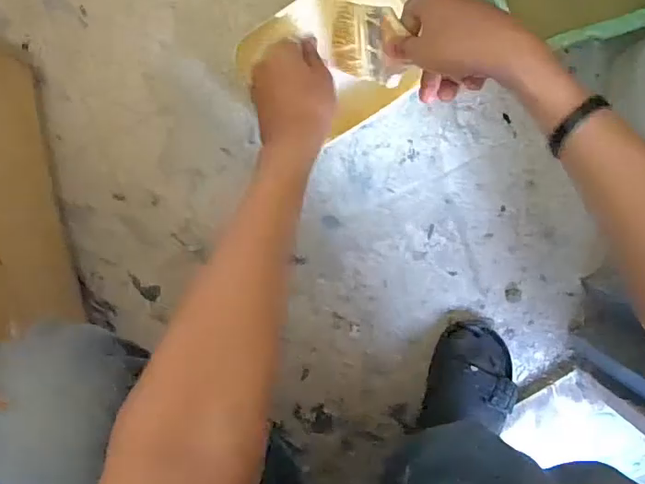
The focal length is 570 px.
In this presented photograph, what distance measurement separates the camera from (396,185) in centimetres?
65.0

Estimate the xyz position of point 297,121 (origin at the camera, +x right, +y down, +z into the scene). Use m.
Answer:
(-0.019, -0.095, 0.437)

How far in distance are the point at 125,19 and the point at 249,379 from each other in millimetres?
498

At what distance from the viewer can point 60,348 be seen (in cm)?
29.2

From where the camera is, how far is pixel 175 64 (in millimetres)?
622

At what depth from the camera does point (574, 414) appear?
2.198ft

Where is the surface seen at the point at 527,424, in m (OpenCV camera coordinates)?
(0.262, 0.240, 0.666)

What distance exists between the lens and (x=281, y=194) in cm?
39.9

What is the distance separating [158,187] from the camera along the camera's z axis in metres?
0.642

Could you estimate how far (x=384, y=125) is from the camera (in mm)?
639

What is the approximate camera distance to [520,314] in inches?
26.51

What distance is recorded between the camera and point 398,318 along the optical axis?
0.664 meters

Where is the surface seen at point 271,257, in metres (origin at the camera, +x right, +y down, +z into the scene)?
(-0.032, 0.010, 0.361)
